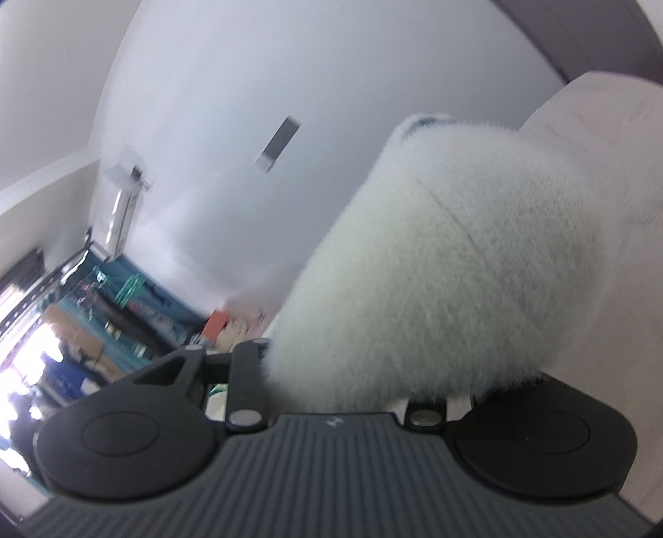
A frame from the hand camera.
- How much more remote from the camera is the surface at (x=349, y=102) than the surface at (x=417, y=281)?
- Approximately 1.33m
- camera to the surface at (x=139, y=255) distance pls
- Approximately 2.21m
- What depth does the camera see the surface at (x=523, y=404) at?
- Approximately 0.06m
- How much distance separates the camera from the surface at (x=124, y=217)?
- Approximately 1.91m
